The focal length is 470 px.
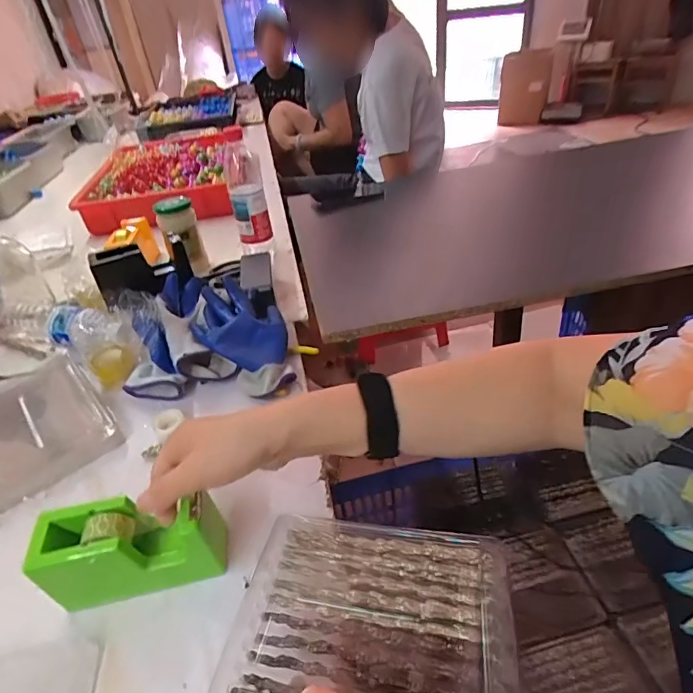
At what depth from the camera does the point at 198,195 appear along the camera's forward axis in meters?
0.983

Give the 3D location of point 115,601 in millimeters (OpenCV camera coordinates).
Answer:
(-188, 208, 384)

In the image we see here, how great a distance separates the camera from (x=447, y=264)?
1.479 metres

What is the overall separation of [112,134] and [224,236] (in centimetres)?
57.7

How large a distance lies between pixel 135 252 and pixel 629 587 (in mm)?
836

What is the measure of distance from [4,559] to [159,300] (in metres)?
0.330

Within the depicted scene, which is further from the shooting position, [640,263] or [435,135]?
[640,263]

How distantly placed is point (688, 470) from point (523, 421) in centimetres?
10.3

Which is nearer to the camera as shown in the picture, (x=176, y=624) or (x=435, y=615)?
(x=435, y=615)

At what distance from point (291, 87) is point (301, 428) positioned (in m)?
2.288

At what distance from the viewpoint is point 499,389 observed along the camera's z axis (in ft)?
1.169

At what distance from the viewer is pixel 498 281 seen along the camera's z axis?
5.297 ft

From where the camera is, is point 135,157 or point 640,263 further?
point 640,263

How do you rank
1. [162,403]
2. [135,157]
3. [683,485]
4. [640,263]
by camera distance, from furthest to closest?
[640,263] → [135,157] → [162,403] → [683,485]

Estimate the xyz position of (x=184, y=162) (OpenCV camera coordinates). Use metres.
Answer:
(-0.398, -0.452, 1.160)

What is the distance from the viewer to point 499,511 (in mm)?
784

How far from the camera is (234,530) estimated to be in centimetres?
42.5

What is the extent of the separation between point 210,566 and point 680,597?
1.082 feet

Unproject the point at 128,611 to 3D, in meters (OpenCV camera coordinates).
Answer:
(-0.175, 0.213, 0.378)

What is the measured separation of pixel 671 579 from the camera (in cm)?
29.5

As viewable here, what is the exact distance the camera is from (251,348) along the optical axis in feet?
1.870

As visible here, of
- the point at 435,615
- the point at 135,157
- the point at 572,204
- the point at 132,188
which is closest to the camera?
the point at 435,615

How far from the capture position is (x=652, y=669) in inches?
23.12
